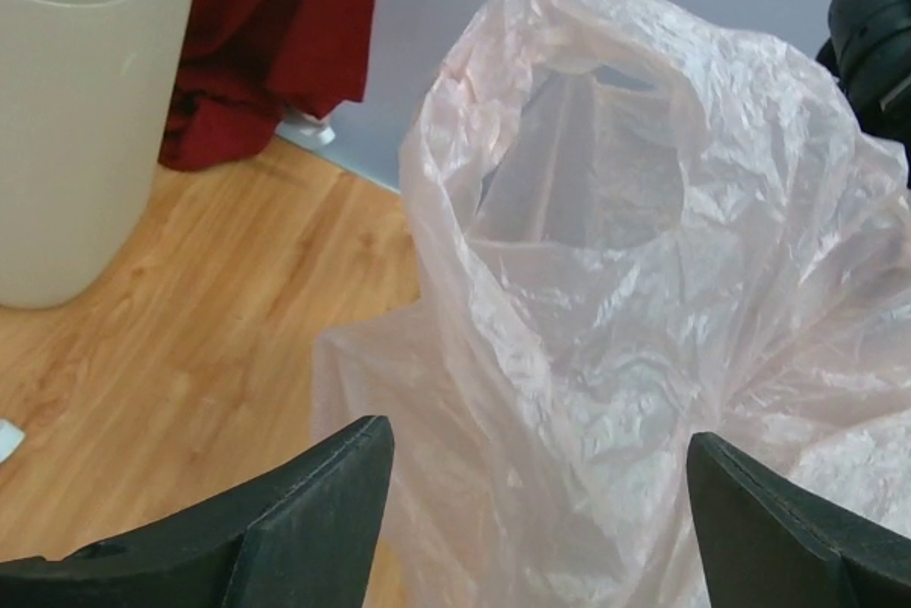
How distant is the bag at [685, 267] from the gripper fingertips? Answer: 91 mm
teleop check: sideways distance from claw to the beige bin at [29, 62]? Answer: 269 mm to the left
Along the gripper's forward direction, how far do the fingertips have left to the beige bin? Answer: 243 mm
